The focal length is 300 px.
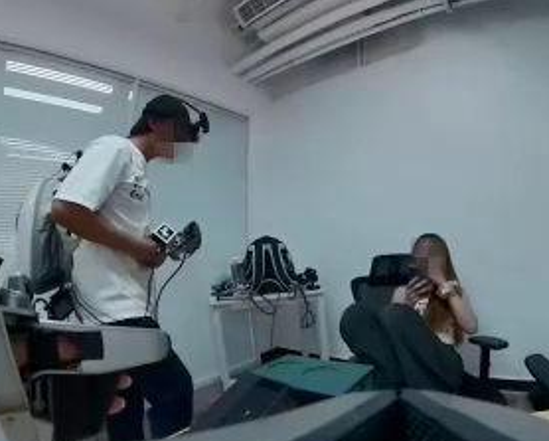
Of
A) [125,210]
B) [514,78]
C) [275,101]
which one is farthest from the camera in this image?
[275,101]

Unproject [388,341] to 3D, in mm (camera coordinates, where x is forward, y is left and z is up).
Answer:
(881, -350, -401)

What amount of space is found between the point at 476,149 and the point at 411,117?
0.549m

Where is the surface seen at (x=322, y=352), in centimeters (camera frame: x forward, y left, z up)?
(207.6, -30.6, -97.0)

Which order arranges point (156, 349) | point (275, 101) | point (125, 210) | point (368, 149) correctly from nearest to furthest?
point (156, 349) < point (125, 210) < point (368, 149) < point (275, 101)

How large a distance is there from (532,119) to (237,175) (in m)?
2.388

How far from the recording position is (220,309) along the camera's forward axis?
1.999 metres

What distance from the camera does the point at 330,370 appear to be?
1.897 ft

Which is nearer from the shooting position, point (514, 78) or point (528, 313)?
point (528, 313)

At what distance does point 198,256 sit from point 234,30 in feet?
6.854

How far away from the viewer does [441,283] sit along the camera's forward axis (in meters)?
1.122

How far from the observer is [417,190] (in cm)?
183.2

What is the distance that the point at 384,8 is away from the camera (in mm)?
1813

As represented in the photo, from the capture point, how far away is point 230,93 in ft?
9.130

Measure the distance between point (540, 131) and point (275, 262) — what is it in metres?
1.925

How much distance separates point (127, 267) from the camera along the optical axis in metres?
1.130

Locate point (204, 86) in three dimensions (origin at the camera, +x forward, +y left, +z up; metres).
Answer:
(2.612, 0.643, 1.127)

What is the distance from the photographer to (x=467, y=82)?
1.635 metres

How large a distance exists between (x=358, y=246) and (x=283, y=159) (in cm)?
112.4

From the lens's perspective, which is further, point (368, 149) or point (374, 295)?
point (368, 149)

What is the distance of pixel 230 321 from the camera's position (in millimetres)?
2534

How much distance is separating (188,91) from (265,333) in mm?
2106

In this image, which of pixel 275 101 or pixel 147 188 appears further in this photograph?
pixel 275 101
